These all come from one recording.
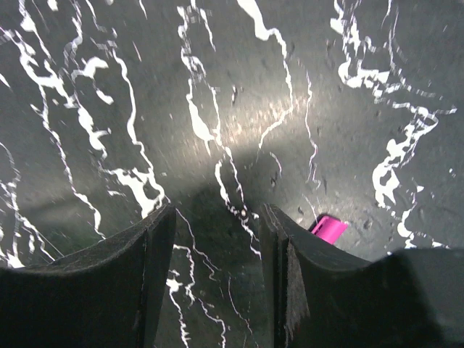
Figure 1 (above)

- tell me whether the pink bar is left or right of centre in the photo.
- Right.
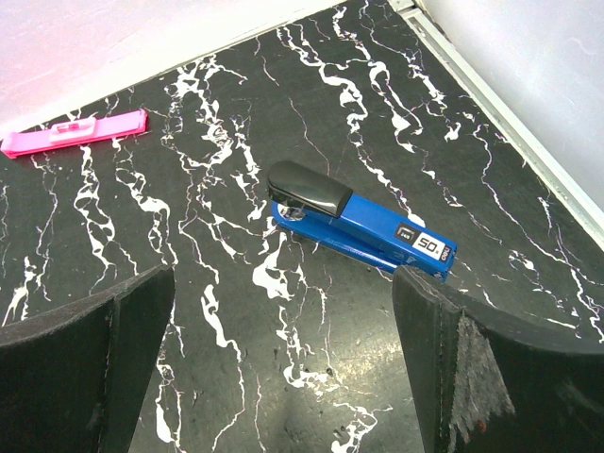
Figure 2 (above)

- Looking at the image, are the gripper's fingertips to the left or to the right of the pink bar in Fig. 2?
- Right.
